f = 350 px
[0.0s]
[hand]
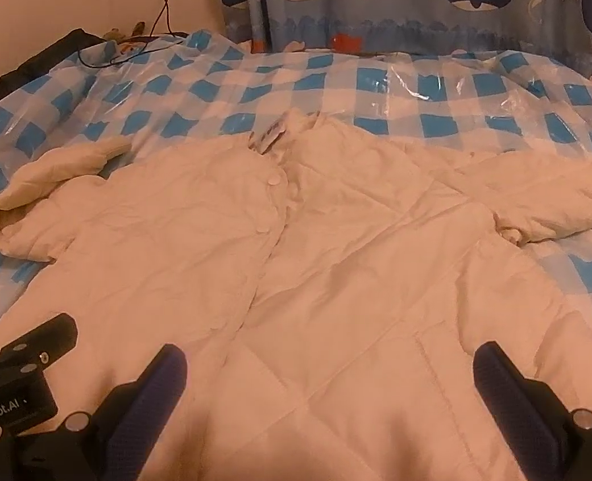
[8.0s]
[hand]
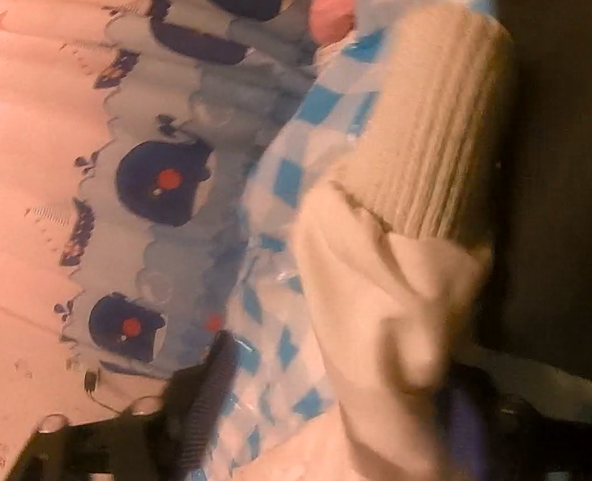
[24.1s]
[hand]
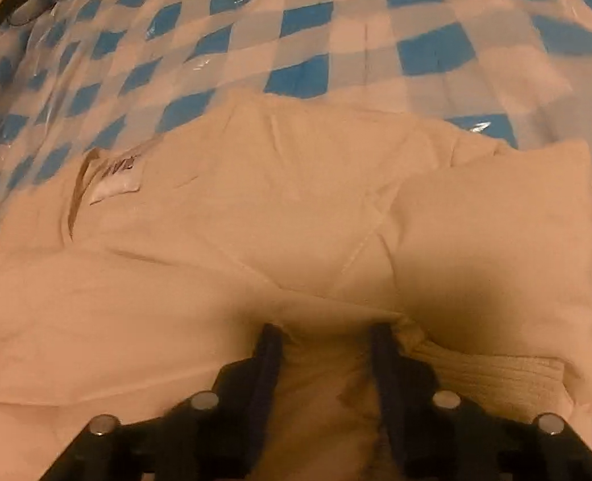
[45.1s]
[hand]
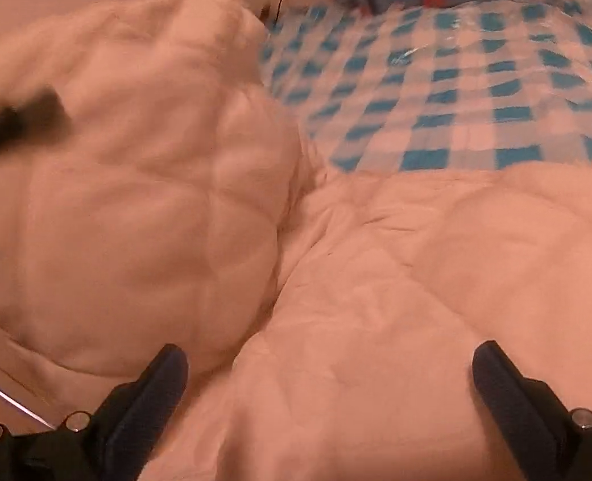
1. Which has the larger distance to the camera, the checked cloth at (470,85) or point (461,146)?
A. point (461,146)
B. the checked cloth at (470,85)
B. the checked cloth at (470,85)
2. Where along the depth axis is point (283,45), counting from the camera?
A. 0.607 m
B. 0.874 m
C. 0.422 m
B. 0.874 m
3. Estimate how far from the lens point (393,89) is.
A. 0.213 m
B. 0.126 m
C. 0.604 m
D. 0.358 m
C. 0.604 m
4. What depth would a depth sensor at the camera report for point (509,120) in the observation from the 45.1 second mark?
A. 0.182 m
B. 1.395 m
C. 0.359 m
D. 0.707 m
C. 0.359 m
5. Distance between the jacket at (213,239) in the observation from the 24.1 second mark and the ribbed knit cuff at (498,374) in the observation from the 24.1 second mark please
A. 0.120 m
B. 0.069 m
A. 0.120 m
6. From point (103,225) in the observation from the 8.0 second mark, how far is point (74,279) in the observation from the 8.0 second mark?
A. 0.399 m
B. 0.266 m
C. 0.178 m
C. 0.178 m
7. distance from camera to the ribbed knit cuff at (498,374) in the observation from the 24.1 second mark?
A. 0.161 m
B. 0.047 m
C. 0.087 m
C. 0.087 m
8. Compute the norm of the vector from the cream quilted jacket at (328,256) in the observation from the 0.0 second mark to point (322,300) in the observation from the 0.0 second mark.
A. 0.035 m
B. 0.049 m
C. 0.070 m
C. 0.070 m
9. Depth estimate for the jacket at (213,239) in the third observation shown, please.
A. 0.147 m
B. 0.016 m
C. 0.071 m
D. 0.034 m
A. 0.147 m
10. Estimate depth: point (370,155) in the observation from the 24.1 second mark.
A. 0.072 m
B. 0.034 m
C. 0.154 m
C. 0.154 m
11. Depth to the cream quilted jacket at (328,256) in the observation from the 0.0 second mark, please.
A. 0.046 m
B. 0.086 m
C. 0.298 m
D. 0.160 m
C. 0.298 m
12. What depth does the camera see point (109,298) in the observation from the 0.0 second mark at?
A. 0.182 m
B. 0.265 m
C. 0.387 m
B. 0.265 m
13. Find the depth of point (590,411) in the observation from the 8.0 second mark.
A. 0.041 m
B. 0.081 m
B. 0.081 m
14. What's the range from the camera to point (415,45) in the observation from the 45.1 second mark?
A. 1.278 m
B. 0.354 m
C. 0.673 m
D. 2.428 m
C. 0.673 m
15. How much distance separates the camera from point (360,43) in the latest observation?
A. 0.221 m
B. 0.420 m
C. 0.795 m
C. 0.795 m
